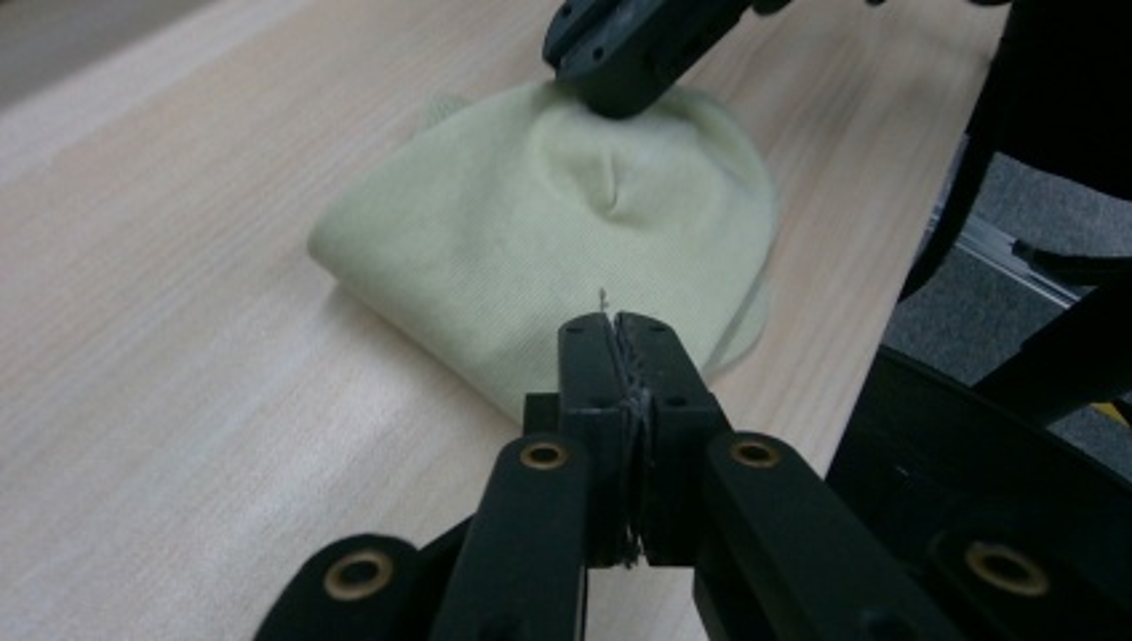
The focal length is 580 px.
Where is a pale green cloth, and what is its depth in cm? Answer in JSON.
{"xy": [543, 206], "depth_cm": 13.3}
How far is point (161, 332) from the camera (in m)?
0.123
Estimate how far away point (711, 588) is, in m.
0.070
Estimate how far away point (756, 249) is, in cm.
14.8
